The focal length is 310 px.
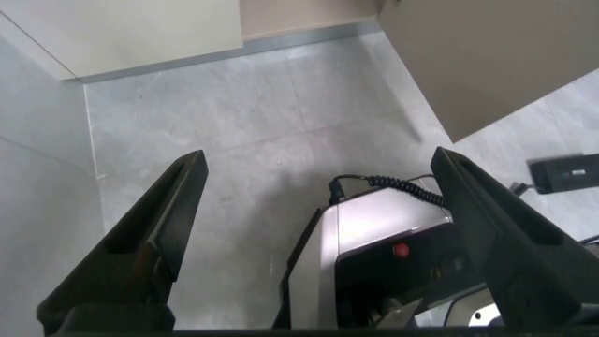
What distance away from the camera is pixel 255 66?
2.958ft

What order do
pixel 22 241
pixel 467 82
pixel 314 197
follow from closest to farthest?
pixel 22 241 → pixel 467 82 → pixel 314 197

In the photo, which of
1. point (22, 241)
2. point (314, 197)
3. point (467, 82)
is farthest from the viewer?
point (314, 197)

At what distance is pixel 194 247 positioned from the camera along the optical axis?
0.77 m

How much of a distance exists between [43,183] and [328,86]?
726 millimetres

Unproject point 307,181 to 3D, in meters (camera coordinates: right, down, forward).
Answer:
(0.023, 0.022, 0.838)

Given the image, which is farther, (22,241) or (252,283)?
(252,283)

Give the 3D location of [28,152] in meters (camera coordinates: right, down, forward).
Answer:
(-0.504, -0.040, 0.562)

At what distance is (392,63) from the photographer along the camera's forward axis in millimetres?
963

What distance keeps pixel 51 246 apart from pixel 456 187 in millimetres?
697

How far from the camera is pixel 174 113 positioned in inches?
32.93

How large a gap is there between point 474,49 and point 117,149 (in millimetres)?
870

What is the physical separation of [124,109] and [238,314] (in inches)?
24.16

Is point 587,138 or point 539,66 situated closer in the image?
point 539,66

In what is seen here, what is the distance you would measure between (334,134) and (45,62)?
688mm

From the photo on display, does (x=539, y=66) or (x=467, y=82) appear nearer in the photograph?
(x=539, y=66)

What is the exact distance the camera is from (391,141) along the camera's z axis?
89.5 centimetres

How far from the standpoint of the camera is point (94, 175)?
763mm

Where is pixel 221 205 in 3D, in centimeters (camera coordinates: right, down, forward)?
(-20.2, 8.4, 79.7)

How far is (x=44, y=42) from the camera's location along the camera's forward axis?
0.58 metres

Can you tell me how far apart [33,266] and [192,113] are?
48.7cm

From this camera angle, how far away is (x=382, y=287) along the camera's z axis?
54.9 cm

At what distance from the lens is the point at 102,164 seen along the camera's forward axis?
2.560 ft
